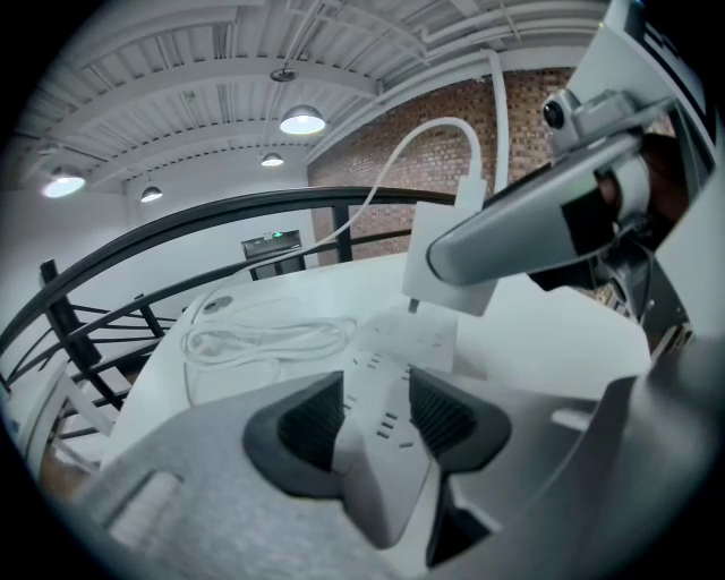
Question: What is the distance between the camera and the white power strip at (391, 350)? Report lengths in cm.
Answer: 13

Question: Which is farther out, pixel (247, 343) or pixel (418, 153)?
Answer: pixel (418, 153)

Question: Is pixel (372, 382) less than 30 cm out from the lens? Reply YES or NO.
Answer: YES.

